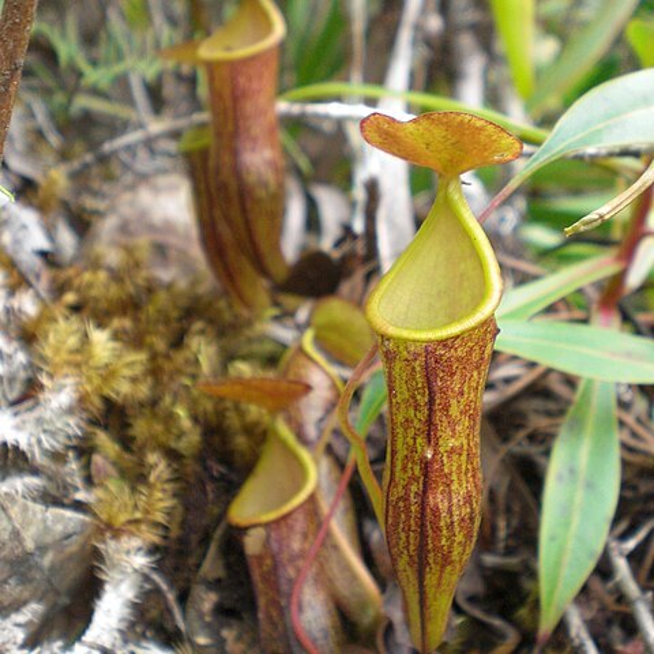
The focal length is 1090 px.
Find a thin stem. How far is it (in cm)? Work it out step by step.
Pixel: (359, 439)
Endpoints: (359, 363), (382, 527)
Apparent span = sqrt((382 - 359)^2 + (527 - 363)^2) = 166 px
True span: about 4.7 cm
Depth = focal length * true span / apparent span = 1090 * 4.7 / 166 = 30.9 cm
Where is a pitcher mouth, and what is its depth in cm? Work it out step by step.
Pixel: (439, 277)
Endpoints: (405, 339), (472, 214)
Apparent span = sqrt((472 - 405)^2 + (339 - 214)^2) = 142 px
True span: about 3.9 cm
Depth = focal length * true span / apparent span = 1090 * 3.9 / 142 = 29.9 cm
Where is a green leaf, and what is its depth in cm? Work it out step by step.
Pixel: (577, 499)
Endpoints: (544, 638), (601, 382)
Apparent span = sqrt((601 - 544)^2 + (638 - 382)^2) = 262 px
True span: about 8.3 cm
Depth = focal length * true span / apparent span = 1090 * 8.3 / 262 = 34.5 cm
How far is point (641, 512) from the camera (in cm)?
37.1
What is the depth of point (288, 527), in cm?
33.7
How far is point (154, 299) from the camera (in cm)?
43.3
